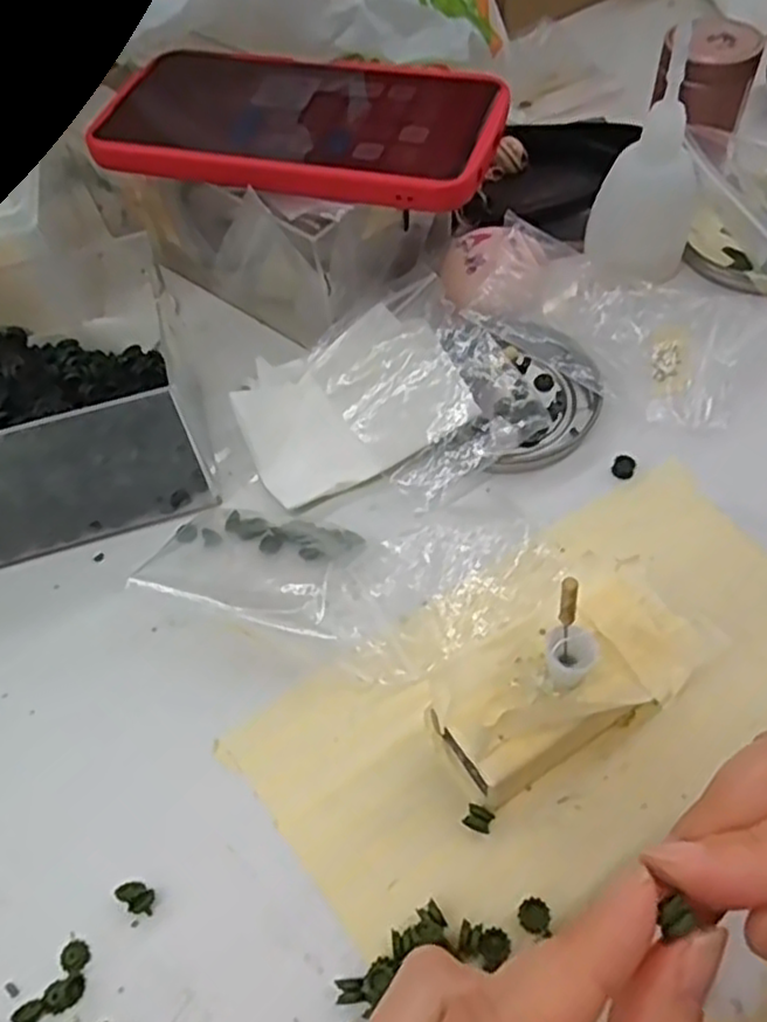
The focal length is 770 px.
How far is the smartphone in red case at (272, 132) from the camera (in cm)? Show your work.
Endpoints: (108, 102), (495, 148)
Actual size ≈ 16.1 cm
Size in pixels = sqrt((495 - 108)^2 + (148 - 102)^2) = 390 px
Distance = focal length * actual size / size in pixels = 770 * 16.1 / 390 = 31.8 cm
